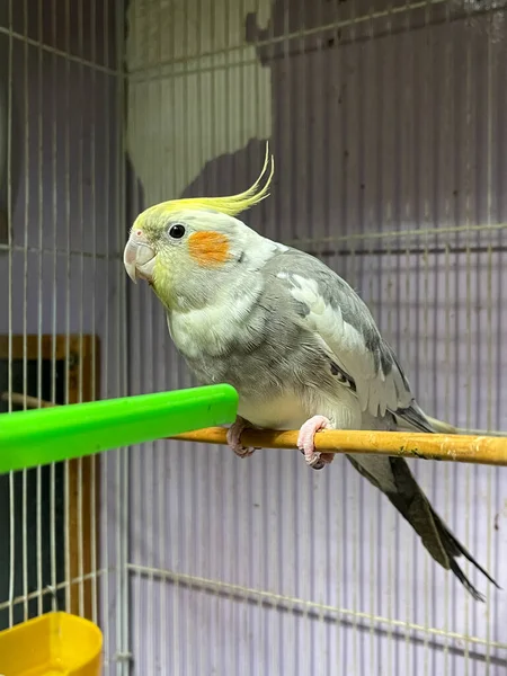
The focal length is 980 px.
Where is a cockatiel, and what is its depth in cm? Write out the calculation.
Location: (283, 344)
Endpoints: (158, 205), (496, 584)
Apparent size = √((496 − 158)² + (584 − 205)²) = 508 px
Actual size ≈ 25.5 cm
Distance from the camera = focal length × actual size / apparent size = 980 × 25.5 / 508 = 49.2 cm
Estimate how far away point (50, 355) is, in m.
0.680
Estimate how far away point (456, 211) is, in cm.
60.7
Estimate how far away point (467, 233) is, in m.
0.603
